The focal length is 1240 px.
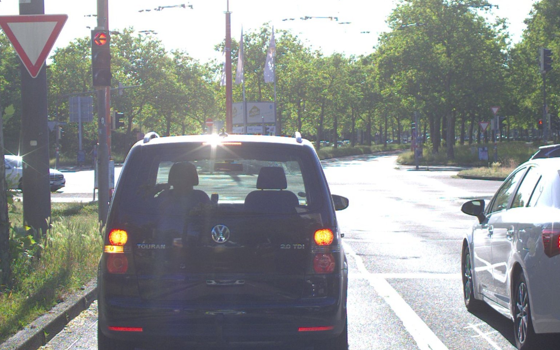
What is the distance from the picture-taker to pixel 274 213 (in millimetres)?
8016

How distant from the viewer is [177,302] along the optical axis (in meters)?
8.00

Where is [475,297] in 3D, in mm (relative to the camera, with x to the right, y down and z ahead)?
(1906, 1187, 12157)

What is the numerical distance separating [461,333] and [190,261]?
3.59 metres

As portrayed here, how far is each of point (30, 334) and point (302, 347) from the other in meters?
2.31

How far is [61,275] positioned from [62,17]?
3.27m

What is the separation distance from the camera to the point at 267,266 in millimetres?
8015

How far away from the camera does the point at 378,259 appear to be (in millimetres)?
17346

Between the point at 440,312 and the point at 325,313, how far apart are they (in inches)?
157

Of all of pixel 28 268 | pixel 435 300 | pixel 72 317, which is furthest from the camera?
pixel 435 300

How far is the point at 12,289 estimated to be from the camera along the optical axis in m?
11.8

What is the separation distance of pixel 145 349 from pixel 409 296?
17.1ft

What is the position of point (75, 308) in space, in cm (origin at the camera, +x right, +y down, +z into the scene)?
(-182, 118, 1104)

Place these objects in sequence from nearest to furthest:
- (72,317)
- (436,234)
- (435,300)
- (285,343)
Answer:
(285,343) → (72,317) → (435,300) → (436,234)

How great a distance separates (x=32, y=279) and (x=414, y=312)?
3717 millimetres

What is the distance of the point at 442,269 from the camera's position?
16.2m

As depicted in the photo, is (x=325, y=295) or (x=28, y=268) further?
(x=28, y=268)

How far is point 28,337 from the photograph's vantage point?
939cm

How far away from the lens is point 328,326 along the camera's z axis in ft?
26.3

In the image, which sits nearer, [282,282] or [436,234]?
[282,282]

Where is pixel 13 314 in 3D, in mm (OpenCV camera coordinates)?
(-2205, 1146, 10240)

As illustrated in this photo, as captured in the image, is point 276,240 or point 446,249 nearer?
point 276,240

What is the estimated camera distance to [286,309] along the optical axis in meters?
7.85
